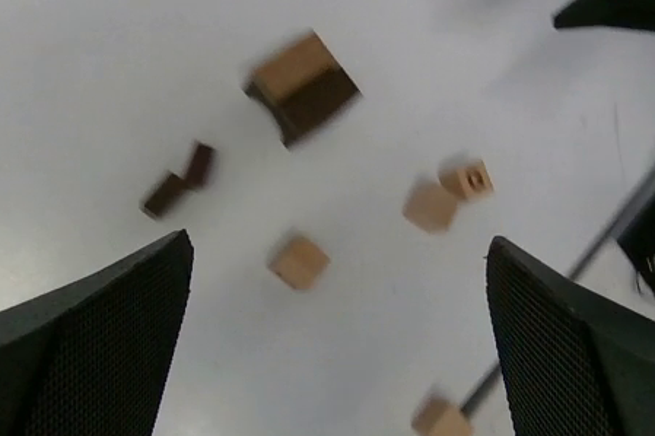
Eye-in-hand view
Prompt: If someone blew on the tan block near <429, 209> from the side facing away from the middle of the photo, which way would it drift in the image, right or left?
(A) right
(B) left
Response: B

Prompt: If this image loads line by line from the bottom up, which of the tan block near <429, 209> or the tan cube near <439, 423> appears on screen first?
(A) the tan cube
(B) the tan block
Response: A

Prompt: In a Cartesian frame with y pointing up over the image, would subtracting the y of the tan cube near <439, 423> from the y of the tan block near <429, 209> give a negative or positive number?
(A) negative
(B) positive
Response: B

